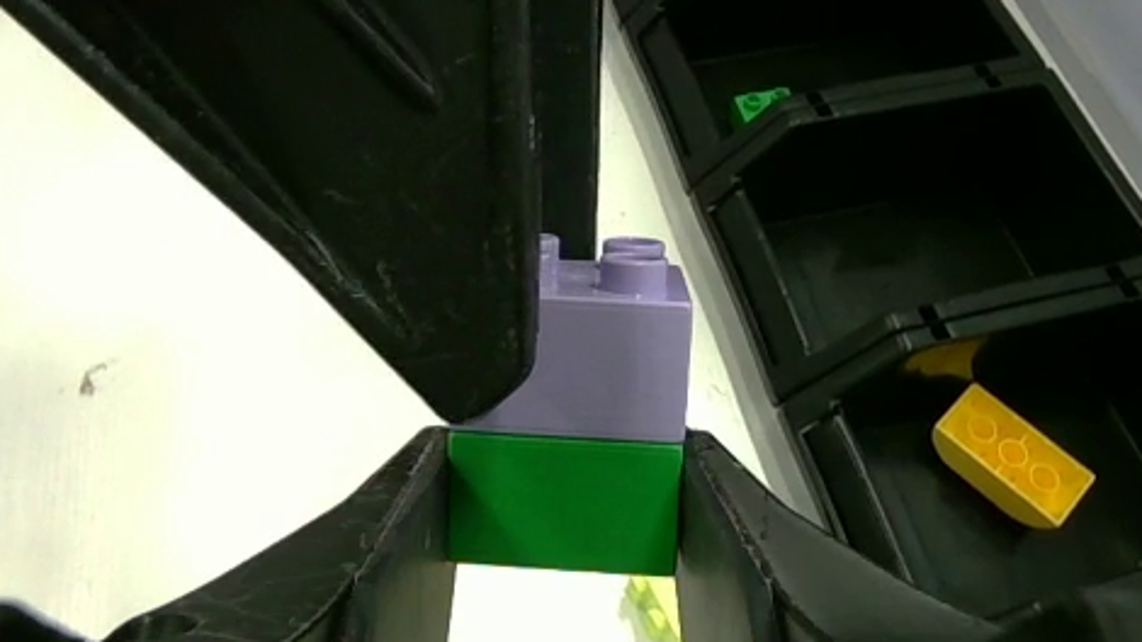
(1) Cutting a taut straight cable from the camera to each object, which object, the yellow brick at (985, 438) or the lilac brick at (611, 368), gets the longer cable?
Solution: the yellow brick
(2) Shove the yellow brick at (985, 438) away from the green brick at (547, 502): does it go left or right in this picture?
Solution: right
(3) If someone accidentally deleted half the image and the yellow brick at (985, 438) vanished, which half went, left or right?
Solution: right
(4) Suppose the lens is sharp at the distance of the yellow brick at (985, 438). Is the green brick at (547, 502) blurry from being in front of the focus or behind the focus?
Solution: in front of the focus
